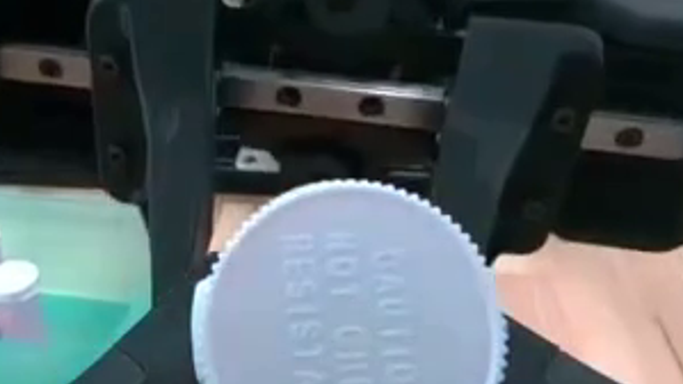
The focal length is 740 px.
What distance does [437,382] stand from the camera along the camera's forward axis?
0.07 metres

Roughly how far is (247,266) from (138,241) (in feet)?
1.25

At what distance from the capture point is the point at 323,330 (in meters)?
0.06

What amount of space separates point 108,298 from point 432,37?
1.051 feet

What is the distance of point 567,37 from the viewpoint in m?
0.16

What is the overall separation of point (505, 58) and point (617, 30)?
0.097 ft

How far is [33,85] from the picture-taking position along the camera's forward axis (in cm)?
18.5

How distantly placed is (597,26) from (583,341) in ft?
0.96

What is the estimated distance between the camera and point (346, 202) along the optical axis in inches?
2.57

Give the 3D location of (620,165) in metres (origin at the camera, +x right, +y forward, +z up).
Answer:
(0.068, 0.192, 0.007)

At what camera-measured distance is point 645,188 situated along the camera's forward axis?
0.632 ft

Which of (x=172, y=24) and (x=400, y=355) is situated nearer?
(x=400, y=355)

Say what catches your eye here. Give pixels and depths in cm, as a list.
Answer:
- white cap [352,339]: 6.4 cm

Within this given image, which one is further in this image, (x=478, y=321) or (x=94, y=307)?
(x=94, y=307)

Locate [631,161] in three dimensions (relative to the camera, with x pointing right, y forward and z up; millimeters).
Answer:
(70, 191, 8)

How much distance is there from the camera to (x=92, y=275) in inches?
17.19

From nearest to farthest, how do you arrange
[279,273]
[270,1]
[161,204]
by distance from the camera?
[279,273]
[161,204]
[270,1]

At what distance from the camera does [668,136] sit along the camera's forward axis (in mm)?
181
